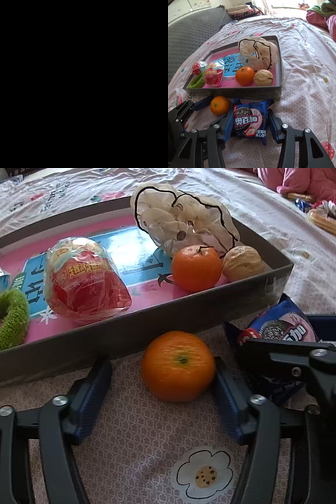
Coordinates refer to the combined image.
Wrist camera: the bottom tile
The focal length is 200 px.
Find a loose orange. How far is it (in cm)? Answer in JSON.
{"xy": [177, 365], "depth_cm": 9.1}
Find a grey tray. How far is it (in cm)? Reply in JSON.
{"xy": [113, 336], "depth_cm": 10.2}
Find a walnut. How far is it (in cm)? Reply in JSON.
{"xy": [243, 263], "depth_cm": 13.5}
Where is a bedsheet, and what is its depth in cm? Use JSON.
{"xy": [132, 436], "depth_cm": 9.0}
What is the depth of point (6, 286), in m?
0.15
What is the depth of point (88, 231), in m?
0.24
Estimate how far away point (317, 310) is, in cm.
13.9
